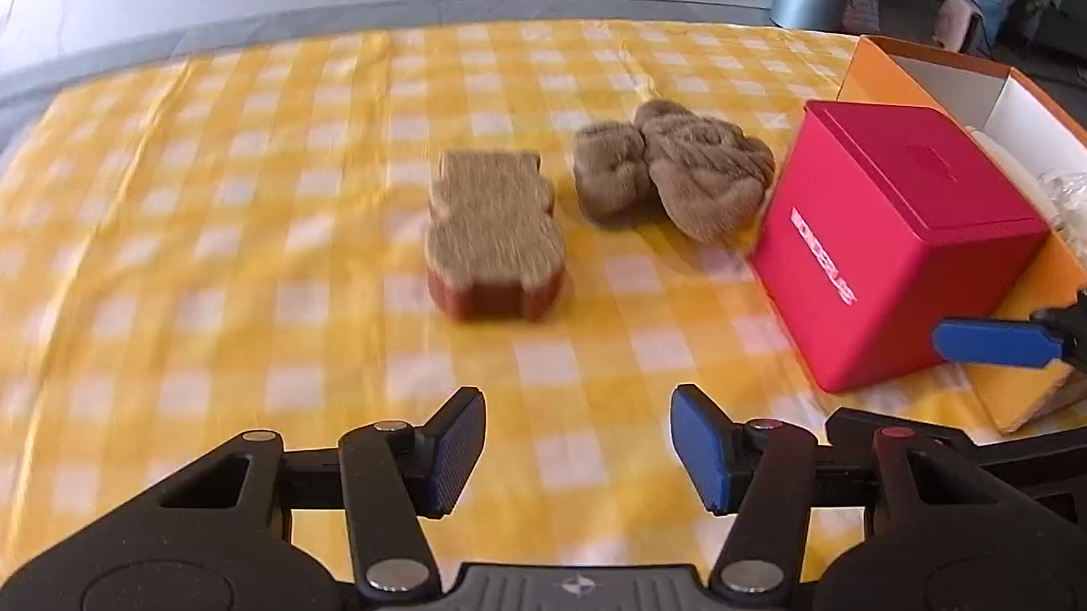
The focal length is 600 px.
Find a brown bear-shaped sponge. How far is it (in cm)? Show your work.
Pixel: (492, 233)
Opposite edges: (425, 235), (562, 235)
Size in the image = 562 - 425 = 137 px
Actual size ≈ 7.3 cm
Distance from the camera = focal length * actual size / size in the image = 600 * 7.3 / 137 = 32.0 cm
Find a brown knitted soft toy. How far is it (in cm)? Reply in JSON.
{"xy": [673, 174], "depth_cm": 35.5}
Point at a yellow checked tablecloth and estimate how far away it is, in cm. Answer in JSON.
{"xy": [211, 218], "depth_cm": 34.3}
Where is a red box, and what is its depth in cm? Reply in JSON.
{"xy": [898, 241], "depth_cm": 24.2}
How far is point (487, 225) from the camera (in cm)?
32.0
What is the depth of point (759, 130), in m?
0.485
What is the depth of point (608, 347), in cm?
31.2
